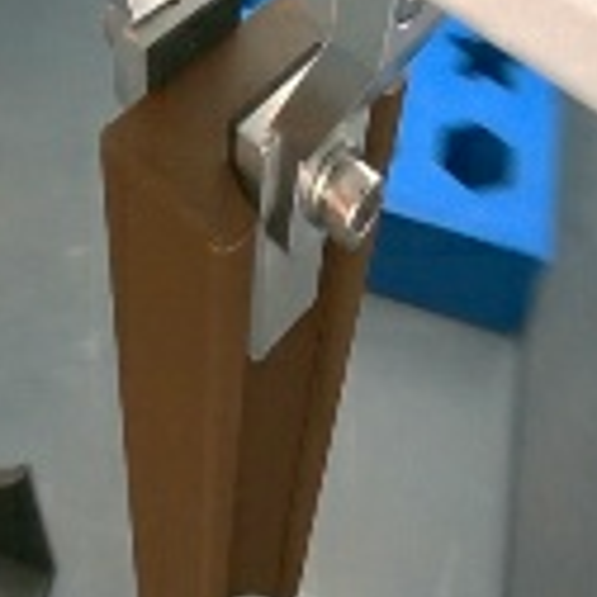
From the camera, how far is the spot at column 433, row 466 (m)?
about 0.390 m
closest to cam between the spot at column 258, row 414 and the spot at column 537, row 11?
the spot at column 537, row 11
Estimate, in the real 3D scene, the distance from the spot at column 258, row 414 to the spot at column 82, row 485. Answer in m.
about 0.217 m
